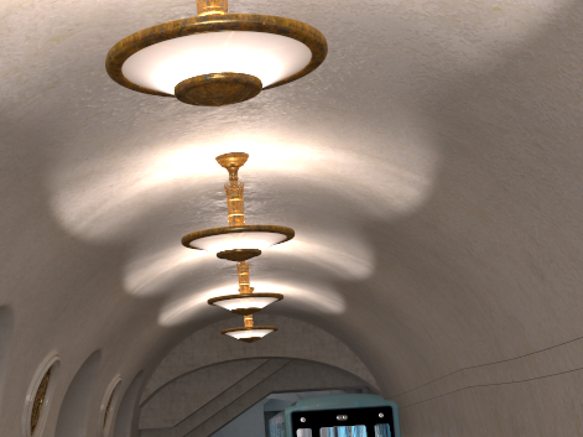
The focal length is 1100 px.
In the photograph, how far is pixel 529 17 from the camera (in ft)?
19.0

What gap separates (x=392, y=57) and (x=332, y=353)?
683 inches

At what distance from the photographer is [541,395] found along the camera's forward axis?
10969 millimetres

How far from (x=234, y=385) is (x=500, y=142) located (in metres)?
18.4

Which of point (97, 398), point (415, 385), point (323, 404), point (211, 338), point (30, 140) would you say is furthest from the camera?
point (211, 338)

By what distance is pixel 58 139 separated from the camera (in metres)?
7.68

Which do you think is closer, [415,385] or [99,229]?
[99,229]

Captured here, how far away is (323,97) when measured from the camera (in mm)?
8097

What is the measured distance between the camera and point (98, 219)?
10.3 m

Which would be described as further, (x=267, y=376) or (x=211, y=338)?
(x=267, y=376)

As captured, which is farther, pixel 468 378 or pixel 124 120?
pixel 468 378

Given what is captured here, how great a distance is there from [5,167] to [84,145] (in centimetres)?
82

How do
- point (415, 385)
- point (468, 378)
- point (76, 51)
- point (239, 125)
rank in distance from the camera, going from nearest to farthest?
point (76, 51)
point (239, 125)
point (468, 378)
point (415, 385)

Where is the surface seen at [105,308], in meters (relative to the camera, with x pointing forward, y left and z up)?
(14.26, 2.44, -1.19)

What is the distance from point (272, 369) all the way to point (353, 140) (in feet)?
55.4

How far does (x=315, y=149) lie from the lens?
959 centimetres

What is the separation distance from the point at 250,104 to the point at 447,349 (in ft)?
23.6

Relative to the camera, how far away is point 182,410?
24473mm

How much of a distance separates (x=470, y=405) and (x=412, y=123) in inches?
287

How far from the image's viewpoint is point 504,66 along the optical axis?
255 inches

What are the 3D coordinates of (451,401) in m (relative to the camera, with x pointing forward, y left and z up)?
(15.94, -2.25, -2.61)

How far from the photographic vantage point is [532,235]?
28.7ft

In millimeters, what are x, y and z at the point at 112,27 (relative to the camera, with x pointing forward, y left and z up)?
(6294, 1035, 1102)
